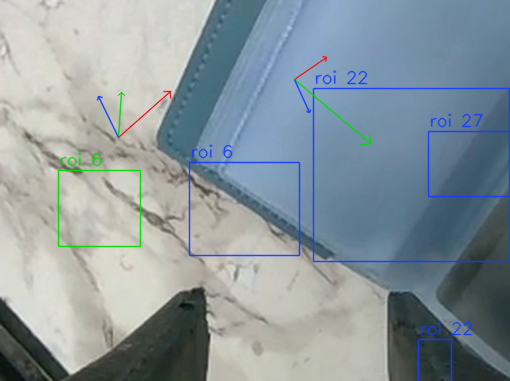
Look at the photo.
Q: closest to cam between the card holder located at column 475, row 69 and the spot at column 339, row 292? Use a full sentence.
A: Of the card holder located at column 475, row 69 and the spot at column 339, row 292, nearest the camera position is the card holder located at column 475, row 69.
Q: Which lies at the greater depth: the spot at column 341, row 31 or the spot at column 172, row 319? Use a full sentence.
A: Of the two, the spot at column 341, row 31 and the spot at column 172, row 319, the farther is the spot at column 341, row 31.
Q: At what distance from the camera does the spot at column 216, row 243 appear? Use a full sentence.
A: The estimated depth of the spot at column 216, row 243 from the camera is 24.1 centimetres.
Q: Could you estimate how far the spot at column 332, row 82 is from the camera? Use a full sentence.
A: In this image, the depth of the spot at column 332, row 82 is roughly 18.5 centimetres.
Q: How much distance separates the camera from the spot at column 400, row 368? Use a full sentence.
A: The camera sees the spot at column 400, row 368 at a depth of 12.1 centimetres.
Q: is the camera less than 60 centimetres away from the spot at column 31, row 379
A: Yes.
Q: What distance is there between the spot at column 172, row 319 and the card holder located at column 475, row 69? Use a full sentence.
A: Measured in 3D, the distance from the spot at column 172, row 319 to the card holder located at column 475, row 69 is 9.1 centimetres.
